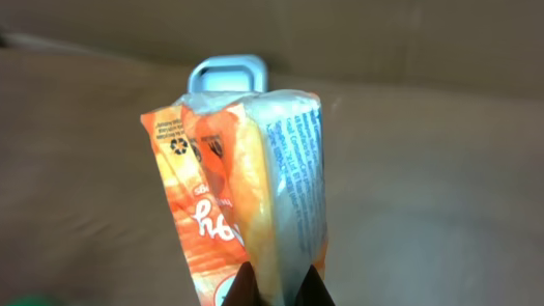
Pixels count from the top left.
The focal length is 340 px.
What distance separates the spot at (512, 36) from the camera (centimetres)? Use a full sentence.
In camera coordinates, the spot at (512, 36) has a depth of 31.5 centimeters.
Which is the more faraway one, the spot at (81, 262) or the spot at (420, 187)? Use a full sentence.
Of the pair the spot at (81, 262) and the spot at (420, 187), the one farther out is the spot at (81, 262).
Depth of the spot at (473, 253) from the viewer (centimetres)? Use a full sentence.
Looking through the camera, the spot at (473, 253) is about 33.1 centimeters away.
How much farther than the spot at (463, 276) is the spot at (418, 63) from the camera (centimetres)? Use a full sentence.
The spot at (418, 63) is farther from the camera than the spot at (463, 276) by 6.1 centimeters.
